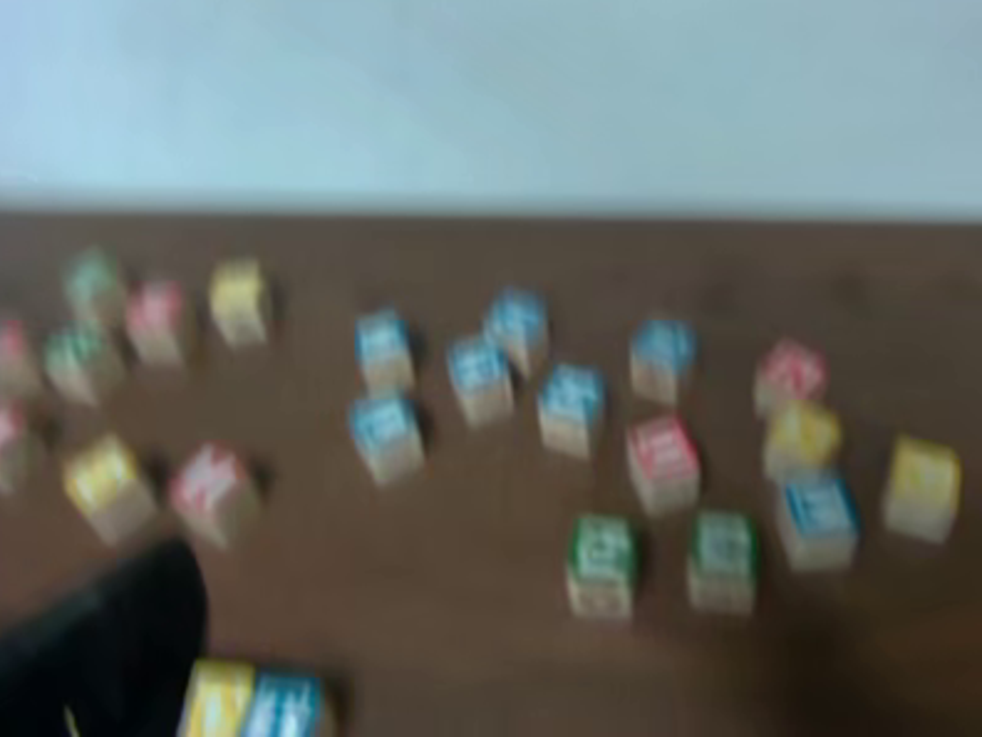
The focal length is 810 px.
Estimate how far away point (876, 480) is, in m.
0.447
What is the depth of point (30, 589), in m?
0.420
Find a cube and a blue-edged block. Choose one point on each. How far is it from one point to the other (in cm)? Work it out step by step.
Cube: at (926, 465), depth ≈ 41.7 cm
Blue-edged block: at (817, 497), depth ≈ 40.6 cm
Difference in the image plane ≈ 6.2 cm
Depth difference = 41.7 − 40.6 = 1.1 cm
Total distance = √(difference in the image plane² + depth difference²) = √(6.2² + 1.1²) = 6.3 cm
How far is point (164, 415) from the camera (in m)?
0.503
